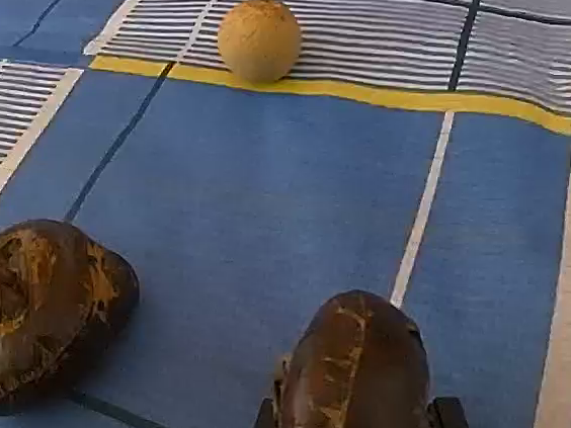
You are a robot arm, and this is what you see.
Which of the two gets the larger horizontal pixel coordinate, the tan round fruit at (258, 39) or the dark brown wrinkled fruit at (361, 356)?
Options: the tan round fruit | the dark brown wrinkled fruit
the dark brown wrinkled fruit
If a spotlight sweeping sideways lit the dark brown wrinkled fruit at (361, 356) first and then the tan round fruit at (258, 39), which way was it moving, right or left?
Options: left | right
left
